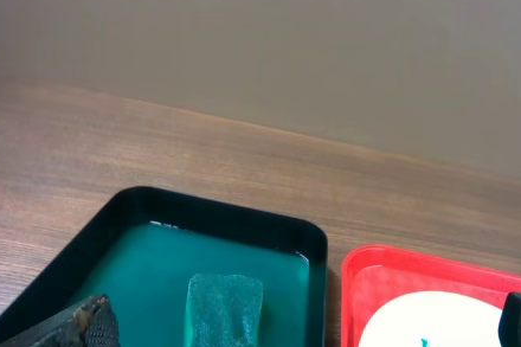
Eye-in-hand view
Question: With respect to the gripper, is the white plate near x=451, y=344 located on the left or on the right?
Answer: Right, no doubt.

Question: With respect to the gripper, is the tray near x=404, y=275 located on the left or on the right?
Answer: Right, no doubt.

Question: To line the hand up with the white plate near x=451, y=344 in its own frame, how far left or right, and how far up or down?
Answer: It's 4.5 in right and 7.3 in down in the gripper's frame.

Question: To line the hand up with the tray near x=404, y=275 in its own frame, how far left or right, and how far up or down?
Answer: The alignment correction needed for the tray near x=404, y=275 in the end effector's frame is 3.6 in right and 7.0 in down.

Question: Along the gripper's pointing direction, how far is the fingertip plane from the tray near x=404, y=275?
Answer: 8.8 in in the pointing direction.

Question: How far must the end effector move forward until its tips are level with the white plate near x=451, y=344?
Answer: Approximately 5.9 in.

